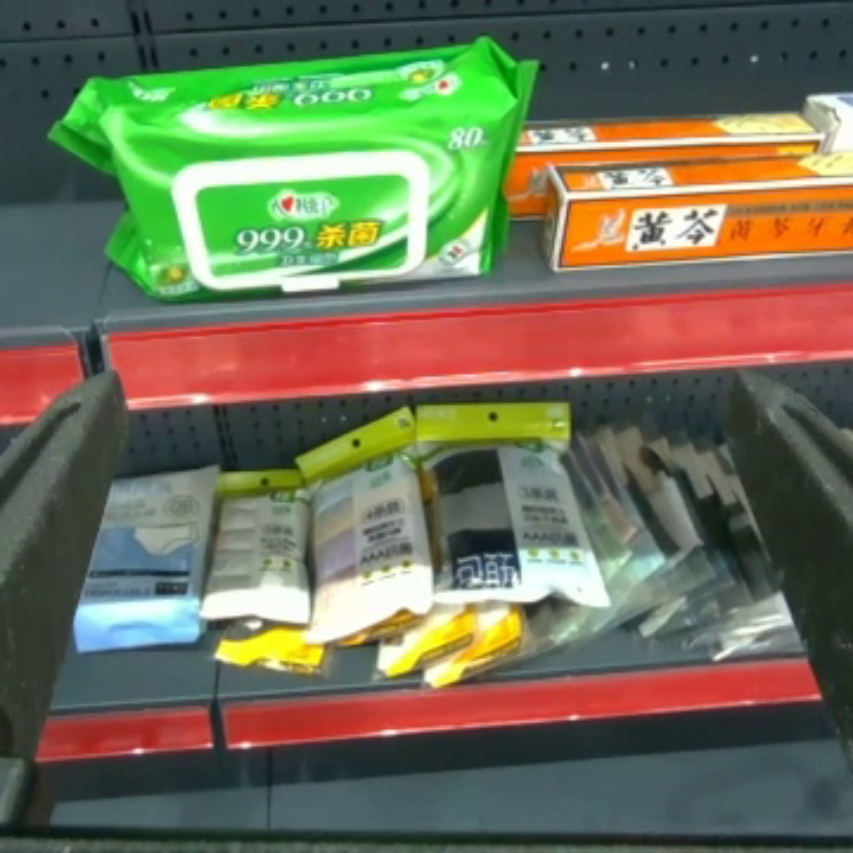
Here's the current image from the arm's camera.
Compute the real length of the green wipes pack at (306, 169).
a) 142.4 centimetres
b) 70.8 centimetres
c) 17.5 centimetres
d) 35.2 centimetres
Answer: c)
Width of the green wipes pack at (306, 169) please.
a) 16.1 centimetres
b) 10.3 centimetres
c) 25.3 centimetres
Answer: b)
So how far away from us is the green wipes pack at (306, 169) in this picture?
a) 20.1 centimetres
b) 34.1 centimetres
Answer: b)
